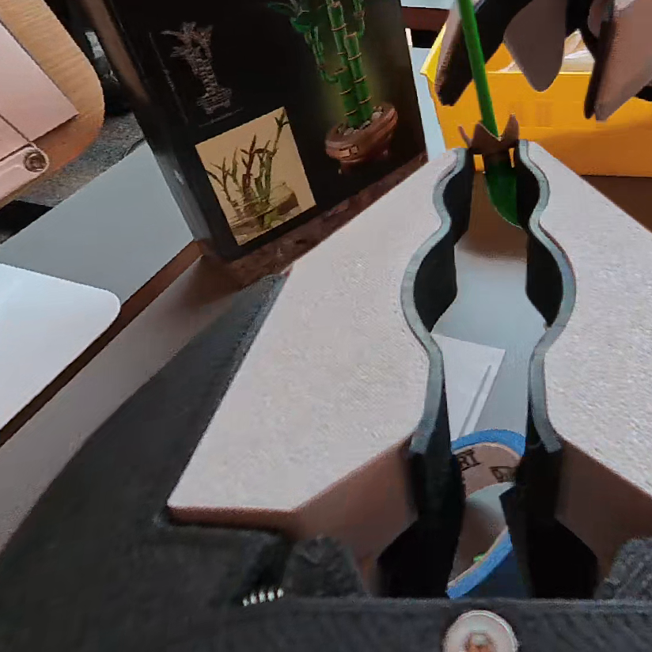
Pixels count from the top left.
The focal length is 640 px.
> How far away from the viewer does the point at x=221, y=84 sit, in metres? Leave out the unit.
0.411
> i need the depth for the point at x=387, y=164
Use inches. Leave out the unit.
20.3
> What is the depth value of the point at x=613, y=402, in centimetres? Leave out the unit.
7.2
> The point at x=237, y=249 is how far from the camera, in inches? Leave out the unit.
19.1
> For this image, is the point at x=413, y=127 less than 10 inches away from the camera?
no
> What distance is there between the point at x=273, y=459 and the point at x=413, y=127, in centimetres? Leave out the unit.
47.7
